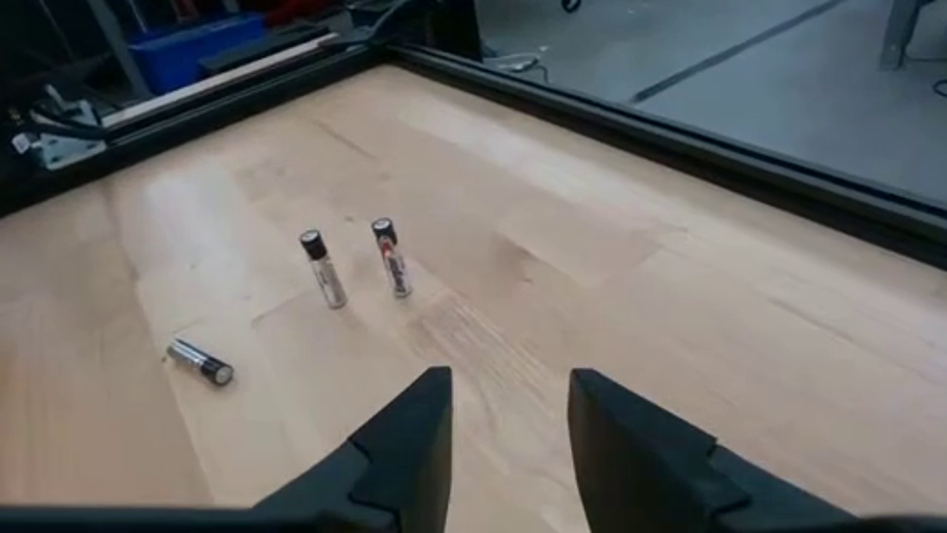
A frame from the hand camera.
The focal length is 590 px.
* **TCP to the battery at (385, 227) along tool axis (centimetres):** 17.5
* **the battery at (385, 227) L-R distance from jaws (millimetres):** left 46
